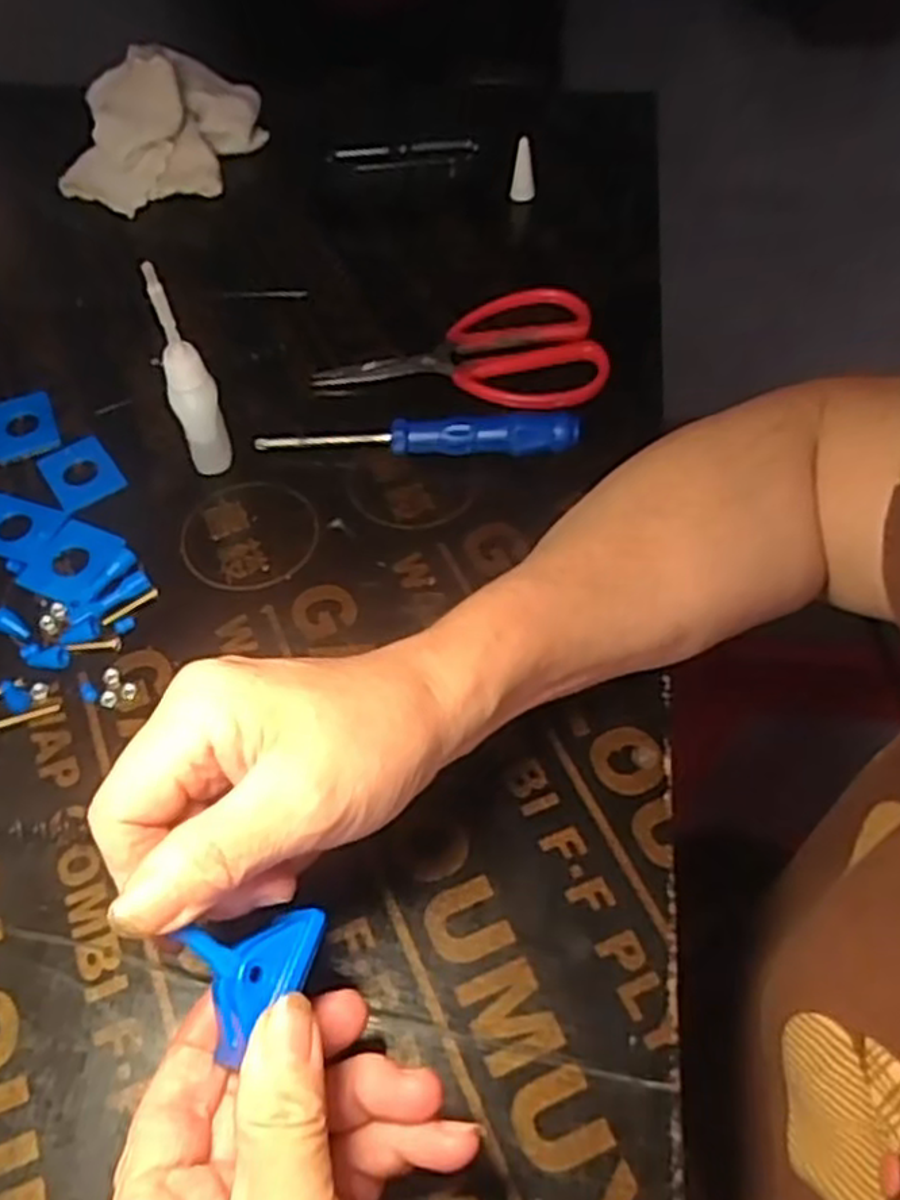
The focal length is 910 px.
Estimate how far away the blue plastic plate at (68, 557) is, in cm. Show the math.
Edges: (37, 594), (114, 533)
Actual span across the view ≈ 4.4 cm
Span in the image = √((114 - 37)² + (594 - 533)²) = 98 px
Depth = focal length · actual span / span in the image = 910 · 4.4 / 98 = 40.9 cm
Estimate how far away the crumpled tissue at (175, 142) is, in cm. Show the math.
Edges: (87, 89), (262, 147)
Actual span across the view ≈ 11.6 cm
Span in the image = √((262 - 87)² + (147 - 89)²) = 184 px
Depth = focal length · actual span / span in the image = 910 · 11.6 / 184 = 57.4 cm
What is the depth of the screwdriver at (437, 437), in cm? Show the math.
Edges: (254, 439), (581, 437)
Actual span across the view ≈ 15.4 cm
Span in the image = √((581 - 254)² + (439 - 437)²) = 327 px
Depth = focal length · actual span / span in the image = 910 · 15.4 / 327 = 42.9 cm
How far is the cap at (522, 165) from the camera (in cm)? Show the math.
Edges: (529, 137), (520, 204)
Actual span across the view ≈ 4.0 cm
Span in the image = √((529 - 520)² + (204 - 137)²) = 68 px
Depth = focal length · actual span / span in the image = 910 · 4.0 / 68 = 53.5 cm
